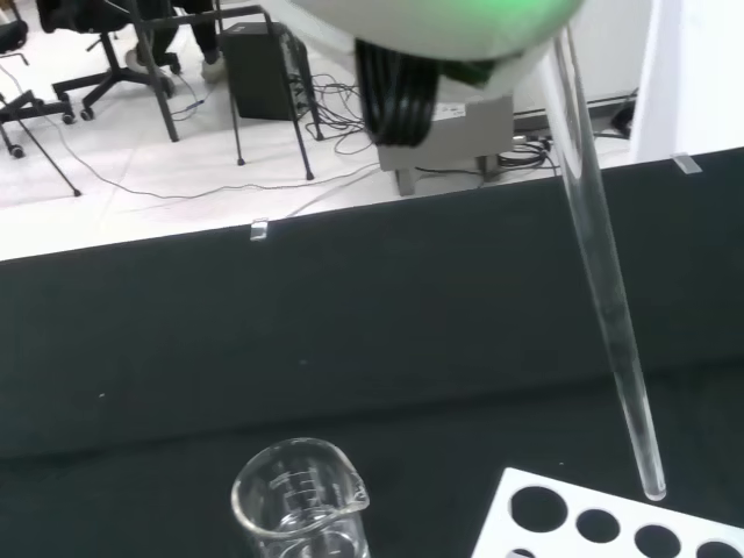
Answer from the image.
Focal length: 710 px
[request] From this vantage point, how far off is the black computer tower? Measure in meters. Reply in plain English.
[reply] It's roughly 2.911 m from the lens.
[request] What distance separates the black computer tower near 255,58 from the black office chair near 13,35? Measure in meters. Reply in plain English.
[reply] ~1.022 m
